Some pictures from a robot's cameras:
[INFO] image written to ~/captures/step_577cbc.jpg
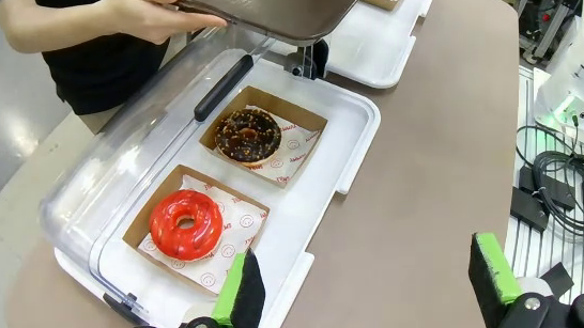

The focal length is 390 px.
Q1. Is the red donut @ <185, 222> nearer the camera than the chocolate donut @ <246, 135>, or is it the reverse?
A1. The red donut.

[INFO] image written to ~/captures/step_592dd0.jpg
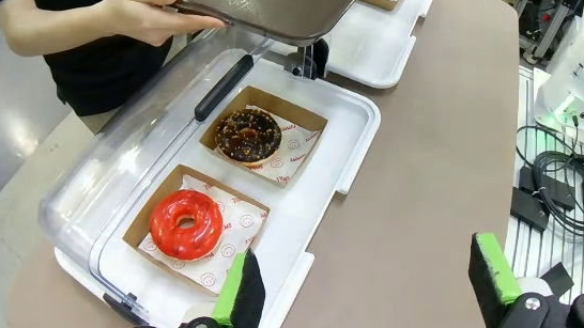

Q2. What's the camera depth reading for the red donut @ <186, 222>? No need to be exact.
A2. Approx. 447 millimetres.

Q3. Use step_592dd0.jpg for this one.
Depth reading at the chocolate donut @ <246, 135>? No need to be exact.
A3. Approx. 533 millimetres.

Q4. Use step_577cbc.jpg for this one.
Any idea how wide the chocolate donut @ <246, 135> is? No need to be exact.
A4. Approx. 94 millimetres.

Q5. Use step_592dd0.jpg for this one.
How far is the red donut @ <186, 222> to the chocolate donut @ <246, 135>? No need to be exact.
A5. Approx. 149 millimetres.

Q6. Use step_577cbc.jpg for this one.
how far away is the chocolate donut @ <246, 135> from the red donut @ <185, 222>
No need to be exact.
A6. Approx. 151 millimetres.

